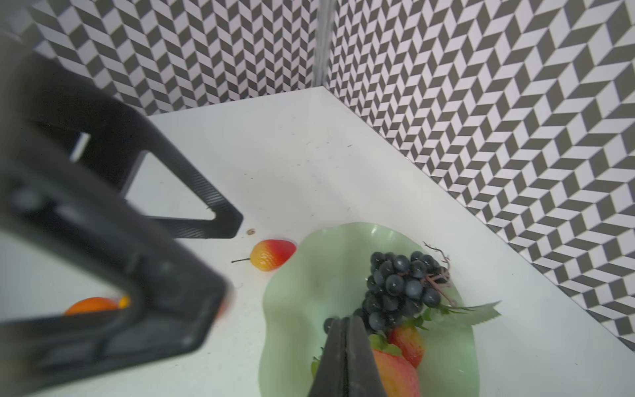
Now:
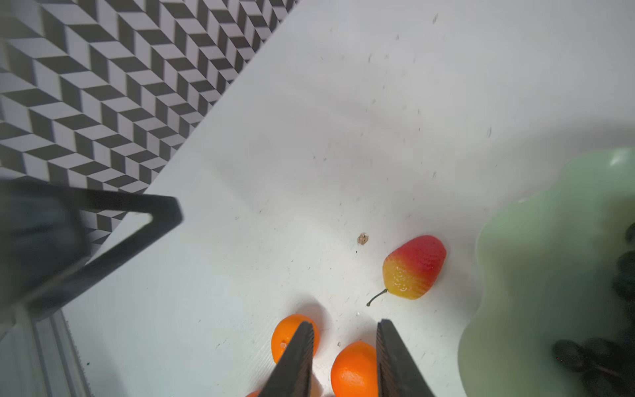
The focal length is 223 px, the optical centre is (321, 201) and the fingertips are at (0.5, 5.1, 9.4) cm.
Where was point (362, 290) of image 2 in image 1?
[234, 254]
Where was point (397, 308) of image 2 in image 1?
[249, 271]
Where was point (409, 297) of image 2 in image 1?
[261, 269]
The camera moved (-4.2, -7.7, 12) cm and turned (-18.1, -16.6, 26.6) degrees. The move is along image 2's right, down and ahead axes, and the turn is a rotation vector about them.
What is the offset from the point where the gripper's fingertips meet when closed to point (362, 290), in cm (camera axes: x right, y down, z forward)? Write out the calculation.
Match in image 1: (234, 254)
Lens distortion: small
Without the rotation = (234, 254) rotated by (18.1, 16.6, -26.6) degrees = (317, 200)
Shift in y = 200 - 290 = -90 px
Pixels from centre = 200 - 201 = -1 px
Depth = (focal length × move down - pixels from centre × move ahead) / shift = (223 × (-7.7) - (-1) × 12) / (-90) = (-1717.1 - (-12)) / (-90) = -1705.1 / (-90) = 18.9 cm
Right of the camera ≈ 3.5 cm
Down from the camera ≈ 7.1 cm
Offset = (right, down, depth) - fingertips = (3.5, 7.1, 18.9) - (0.5, 5.1, 9.4) = (3.0, 2.0, 9.5) cm
Between the fingers? no
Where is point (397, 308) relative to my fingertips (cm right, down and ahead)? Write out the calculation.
Match in image 1: (249, 271)
Lens distortion: small
Without the rotation = (249, 271) rotated by (18.1, 16.6, -26.6) degrees = (336, 207)
Shift in y = 207 - 308 = -101 px
Pixels from centre = 207 - 201 = 6 px
Depth = (focal length × move down - pixels from centre × move ahead) / shift = (223 × (-7.7) - 6 × 12) / (-101) = (-1717.1 - 72) / (-101) = -1789.1 / (-101) = 17.7 cm
Right of the camera ≈ 6.0 cm
Down from the camera ≈ 7.9 cm
Offset = (right, down, depth) - fingertips = (6.0, 7.9, 17.7) - (0.5, 5.1, 9.4) = (5.5, 2.8, 8.3) cm
Between the fingers? no
